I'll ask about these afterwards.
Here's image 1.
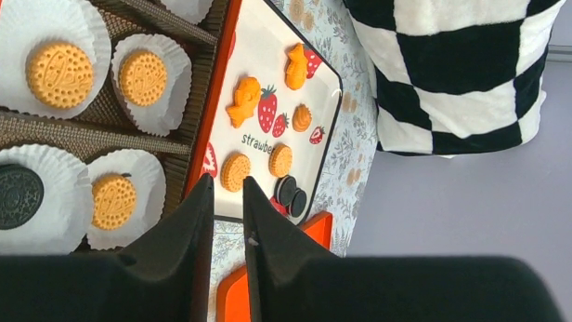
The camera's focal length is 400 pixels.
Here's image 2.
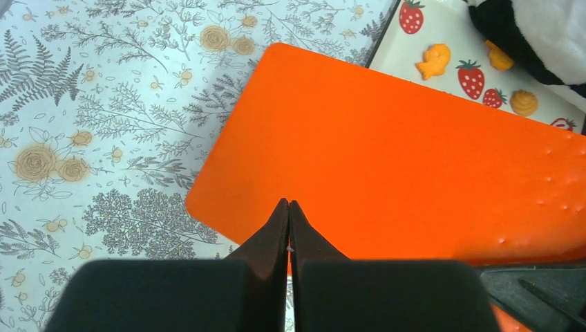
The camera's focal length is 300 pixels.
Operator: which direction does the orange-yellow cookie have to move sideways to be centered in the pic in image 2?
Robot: left
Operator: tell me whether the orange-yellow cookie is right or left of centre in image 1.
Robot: left
